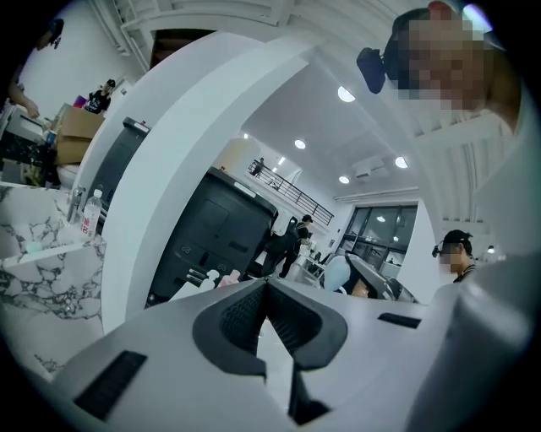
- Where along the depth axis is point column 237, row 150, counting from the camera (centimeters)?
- From where the picture was taken, point column 237, row 150 is about 168.2 cm away.
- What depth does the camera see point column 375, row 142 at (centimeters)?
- Point column 375, row 142 is at a depth of 340.1 cm.
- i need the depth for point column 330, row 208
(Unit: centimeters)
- Point column 330, row 208 appears at a camera distance of 719.6 cm.
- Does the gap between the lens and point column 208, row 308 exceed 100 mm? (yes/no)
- No
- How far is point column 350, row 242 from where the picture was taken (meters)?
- The camera sees point column 350, row 242 at a depth of 5.803 m.
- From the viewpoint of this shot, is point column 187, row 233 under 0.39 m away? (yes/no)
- No
